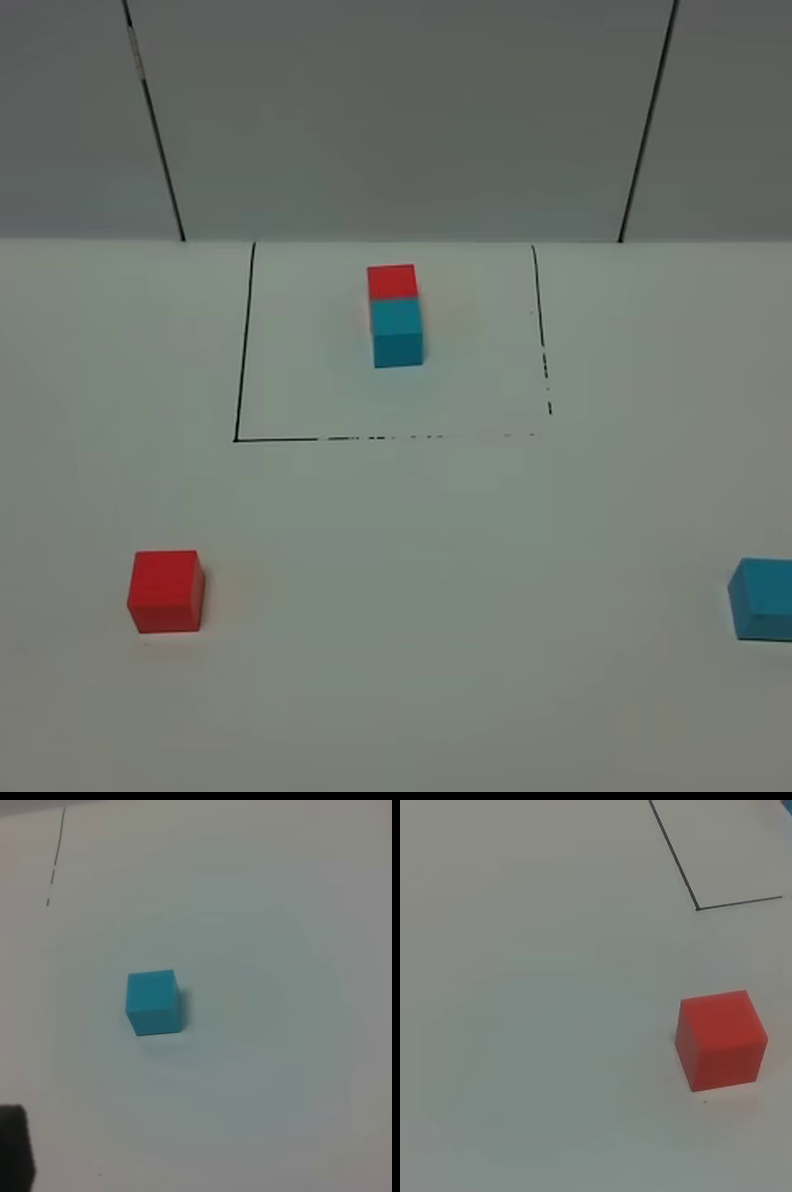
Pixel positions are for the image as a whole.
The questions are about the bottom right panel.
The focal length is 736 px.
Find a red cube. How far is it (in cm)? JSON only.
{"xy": [722, 1038], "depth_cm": 42.6}
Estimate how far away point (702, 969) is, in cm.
52.5
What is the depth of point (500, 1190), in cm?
40.9
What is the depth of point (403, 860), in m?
0.639
